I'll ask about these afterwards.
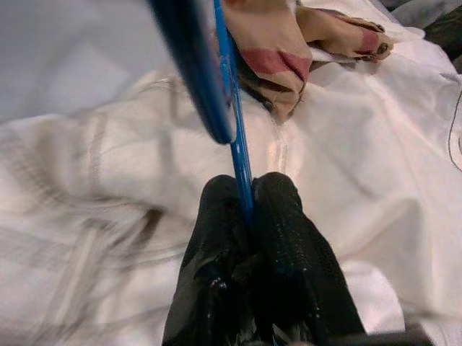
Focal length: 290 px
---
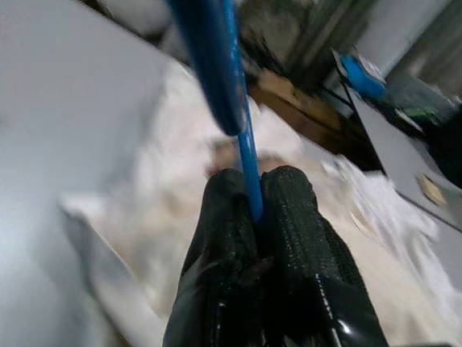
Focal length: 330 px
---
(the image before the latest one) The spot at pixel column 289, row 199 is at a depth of 3.0 inches.
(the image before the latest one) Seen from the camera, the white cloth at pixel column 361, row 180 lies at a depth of 7.5 inches.
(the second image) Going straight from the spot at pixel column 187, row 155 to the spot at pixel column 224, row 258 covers 12.1 inches.
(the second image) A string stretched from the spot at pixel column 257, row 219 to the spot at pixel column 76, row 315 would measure 8.2 inches.
